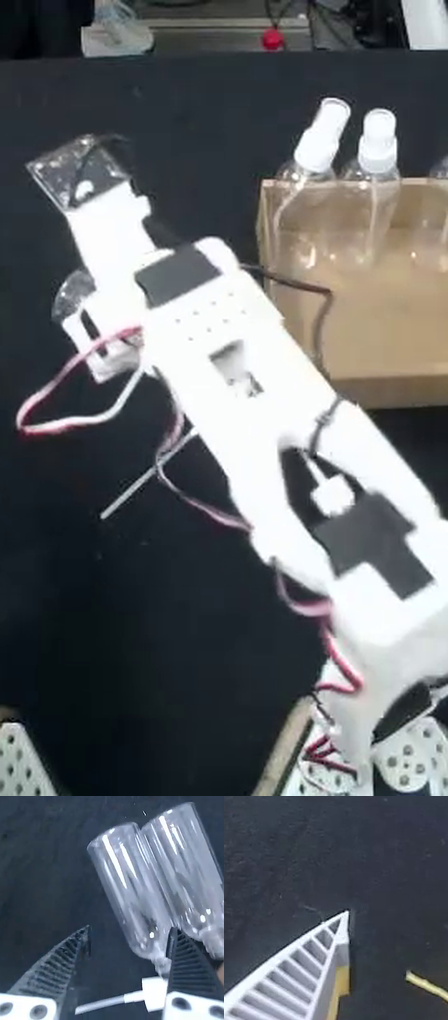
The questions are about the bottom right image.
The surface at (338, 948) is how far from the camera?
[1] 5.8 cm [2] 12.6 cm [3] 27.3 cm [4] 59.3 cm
2
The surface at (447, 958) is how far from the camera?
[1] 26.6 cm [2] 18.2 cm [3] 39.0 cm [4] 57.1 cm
1
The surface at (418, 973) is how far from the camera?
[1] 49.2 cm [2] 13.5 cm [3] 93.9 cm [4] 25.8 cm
4
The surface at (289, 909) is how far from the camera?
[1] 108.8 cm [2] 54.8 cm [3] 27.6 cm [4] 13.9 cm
3
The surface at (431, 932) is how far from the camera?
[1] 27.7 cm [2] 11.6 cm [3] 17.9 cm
1
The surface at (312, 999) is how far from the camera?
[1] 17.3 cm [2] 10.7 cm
2
